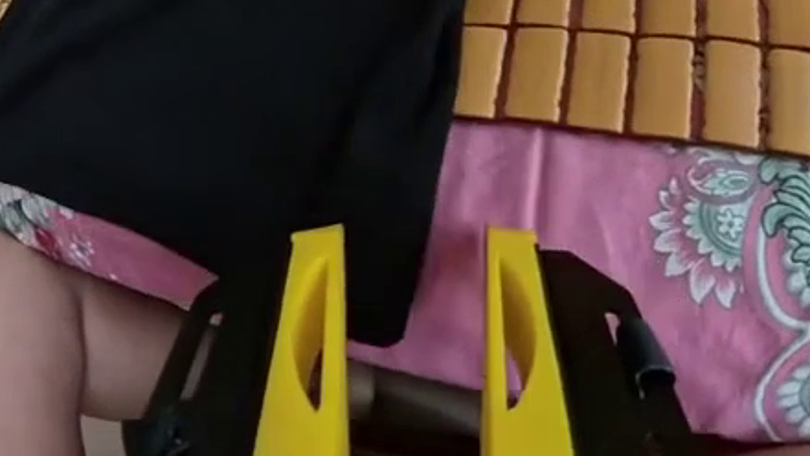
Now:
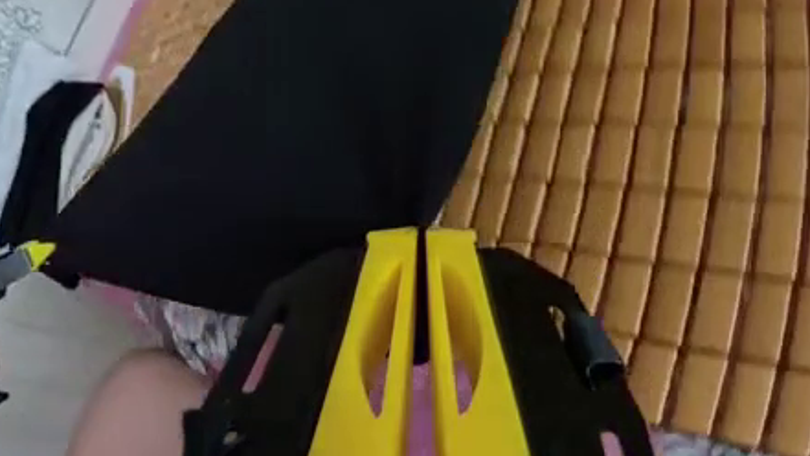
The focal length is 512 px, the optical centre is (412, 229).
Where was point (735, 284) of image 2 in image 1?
out of view
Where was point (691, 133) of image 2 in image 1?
out of view
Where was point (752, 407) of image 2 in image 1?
[804, 105]
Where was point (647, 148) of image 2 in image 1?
out of view
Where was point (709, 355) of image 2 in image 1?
[737, 46]
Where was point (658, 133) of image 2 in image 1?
out of view
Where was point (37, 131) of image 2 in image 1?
out of view
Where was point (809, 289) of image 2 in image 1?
out of view
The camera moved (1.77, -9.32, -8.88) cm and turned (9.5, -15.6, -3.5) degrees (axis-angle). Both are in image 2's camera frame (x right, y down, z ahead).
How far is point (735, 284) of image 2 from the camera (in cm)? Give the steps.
Same point in image 1: out of view, so can't triangulate
Depth by eye ≈ 21.8 cm
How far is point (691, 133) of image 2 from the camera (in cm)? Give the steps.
Same point in image 1: out of view, so can't triangulate
Depth by eye ≈ 25.4 cm
